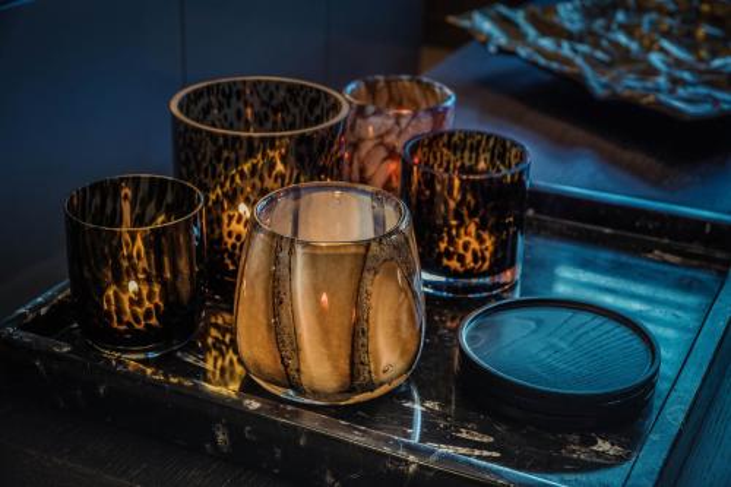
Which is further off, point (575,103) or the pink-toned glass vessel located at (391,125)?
point (575,103)
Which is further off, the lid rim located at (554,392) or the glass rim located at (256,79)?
glass rim
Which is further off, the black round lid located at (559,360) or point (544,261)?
point (544,261)
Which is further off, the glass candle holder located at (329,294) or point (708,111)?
point (708,111)
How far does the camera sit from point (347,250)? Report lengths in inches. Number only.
32.9
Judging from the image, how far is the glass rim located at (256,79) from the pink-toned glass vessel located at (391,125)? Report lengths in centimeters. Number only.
9.8
